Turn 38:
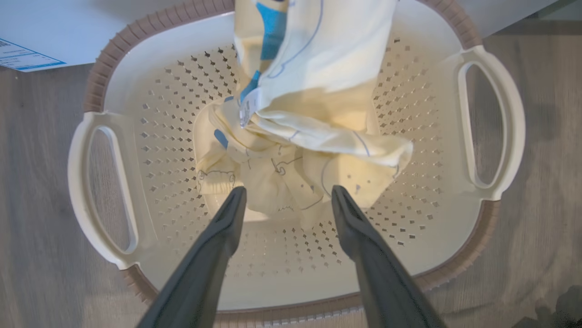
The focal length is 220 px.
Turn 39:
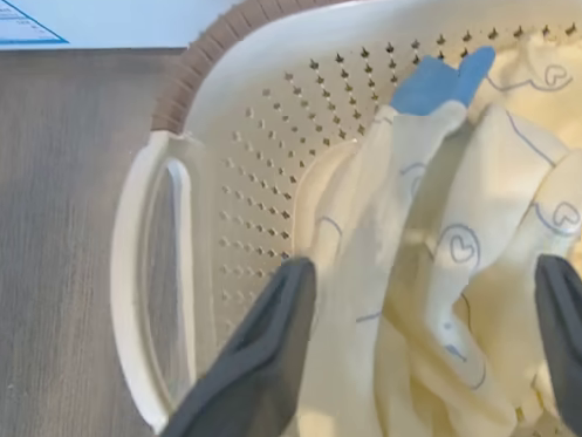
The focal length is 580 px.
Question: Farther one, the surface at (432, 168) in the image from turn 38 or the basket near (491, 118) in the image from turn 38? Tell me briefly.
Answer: Looks like the basket near (491, 118) in the image from turn 38.

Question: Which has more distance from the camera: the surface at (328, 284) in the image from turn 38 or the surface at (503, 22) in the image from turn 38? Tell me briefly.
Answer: The surface at (503, 22) in the image from turn 38, by depth.

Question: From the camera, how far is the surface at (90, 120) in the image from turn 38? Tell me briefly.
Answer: Looks like 16.8 cm.

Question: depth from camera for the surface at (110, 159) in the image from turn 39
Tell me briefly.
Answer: 42.8 cm.

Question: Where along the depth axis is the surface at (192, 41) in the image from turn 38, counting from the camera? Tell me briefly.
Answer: The depth is 18.3 cm.

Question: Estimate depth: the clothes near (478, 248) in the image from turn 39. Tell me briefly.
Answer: About 20.4 cm.

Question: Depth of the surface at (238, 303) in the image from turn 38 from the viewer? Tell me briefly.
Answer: It's about 17.5 cm away.

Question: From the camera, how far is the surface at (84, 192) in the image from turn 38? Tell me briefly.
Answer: Depth: 16.3 cm.

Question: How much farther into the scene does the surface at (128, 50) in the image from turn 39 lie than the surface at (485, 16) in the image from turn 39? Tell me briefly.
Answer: Roughly 18.8 cm.

